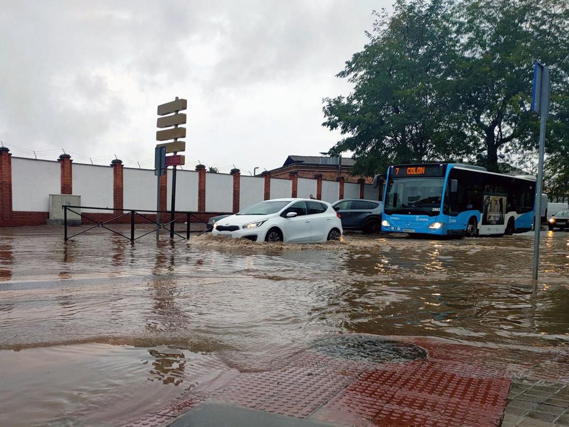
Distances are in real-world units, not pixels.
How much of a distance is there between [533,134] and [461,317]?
28.6m

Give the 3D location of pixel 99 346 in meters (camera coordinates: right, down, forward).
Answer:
(-1.57, 1.12, 4.28)

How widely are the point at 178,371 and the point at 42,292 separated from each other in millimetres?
3823

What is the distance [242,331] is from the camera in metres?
4.96

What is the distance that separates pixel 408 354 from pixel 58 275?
6.14 m

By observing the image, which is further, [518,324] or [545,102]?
[545,102]

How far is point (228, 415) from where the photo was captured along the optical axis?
2927 mm

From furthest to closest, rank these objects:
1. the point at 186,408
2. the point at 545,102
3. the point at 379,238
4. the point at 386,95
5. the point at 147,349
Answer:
the point at 386,95
the point at 379,238
the point at 545,102
the point at 147,349
the point at 186,408

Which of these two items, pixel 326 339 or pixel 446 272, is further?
pixel 446 272

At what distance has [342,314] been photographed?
5915 mm

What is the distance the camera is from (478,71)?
30215mm

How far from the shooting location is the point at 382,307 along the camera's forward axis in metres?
6.41

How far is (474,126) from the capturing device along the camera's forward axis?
3192cm

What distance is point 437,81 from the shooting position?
31.8m

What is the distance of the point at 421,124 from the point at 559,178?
14.6m

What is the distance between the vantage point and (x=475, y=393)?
338cm

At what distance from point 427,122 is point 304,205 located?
19.3 metres

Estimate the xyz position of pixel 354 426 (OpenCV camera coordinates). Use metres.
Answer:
(0.39, 1.19, 2.84)

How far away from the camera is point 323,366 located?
391cm

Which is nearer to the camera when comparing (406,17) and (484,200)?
(484,200)

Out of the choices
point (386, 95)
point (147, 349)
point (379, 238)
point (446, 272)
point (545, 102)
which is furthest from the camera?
point (386, 95)

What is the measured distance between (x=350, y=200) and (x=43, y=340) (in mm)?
21150

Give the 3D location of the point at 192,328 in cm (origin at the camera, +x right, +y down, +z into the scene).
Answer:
(-91, 114, 499)
